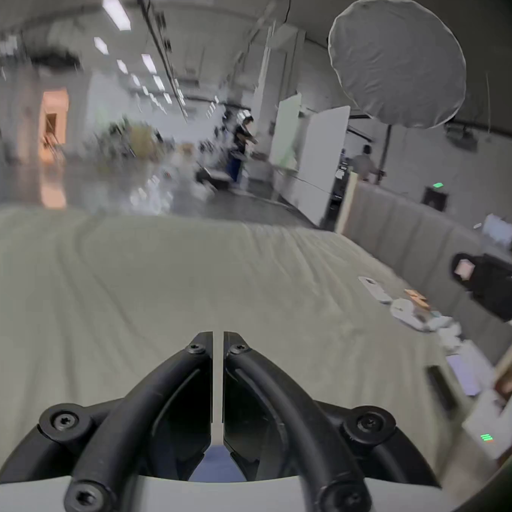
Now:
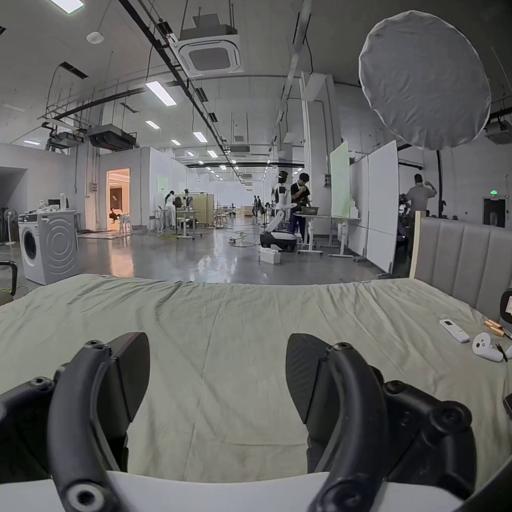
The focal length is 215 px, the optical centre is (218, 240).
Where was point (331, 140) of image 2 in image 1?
[285, 91]
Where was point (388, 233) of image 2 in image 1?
[323, 190]
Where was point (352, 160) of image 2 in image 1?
[301, 115]
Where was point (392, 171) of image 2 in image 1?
[338, 133]
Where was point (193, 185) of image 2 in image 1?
[133, 114]
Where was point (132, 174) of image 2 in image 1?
[70, 98]
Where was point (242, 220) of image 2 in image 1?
[179, 154]
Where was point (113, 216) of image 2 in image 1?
[46, 143]
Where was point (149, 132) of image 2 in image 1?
[95, 53]
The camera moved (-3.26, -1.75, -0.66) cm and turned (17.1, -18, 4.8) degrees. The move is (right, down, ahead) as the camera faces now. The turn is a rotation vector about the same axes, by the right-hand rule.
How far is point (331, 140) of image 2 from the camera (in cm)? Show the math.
In image 1: (285, 91)
Lens distortion: too large to triangulate
Depth by eye ≈ 509.7 cm
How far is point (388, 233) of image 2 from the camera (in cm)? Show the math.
In image 1: (323, 190)
Lens distortion: too large to triangulate
Depth by eye ≈ 224.8 cm
